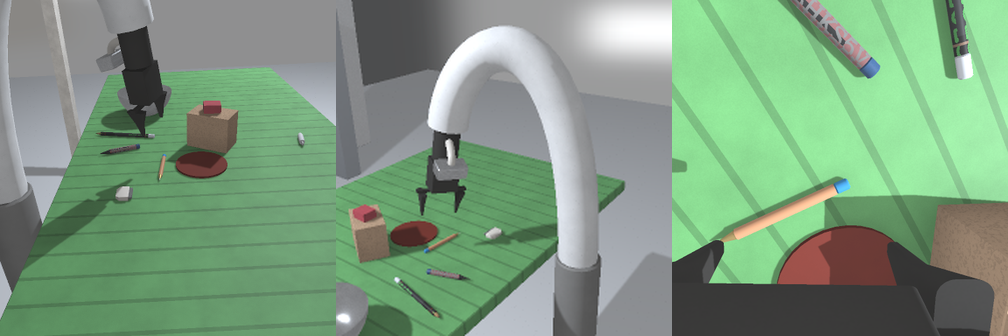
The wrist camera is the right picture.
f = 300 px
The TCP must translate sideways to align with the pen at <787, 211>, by 1.6 centimetres left.
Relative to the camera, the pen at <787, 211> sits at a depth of 20.1 centimetres.
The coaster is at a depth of 22.0 centimetres.
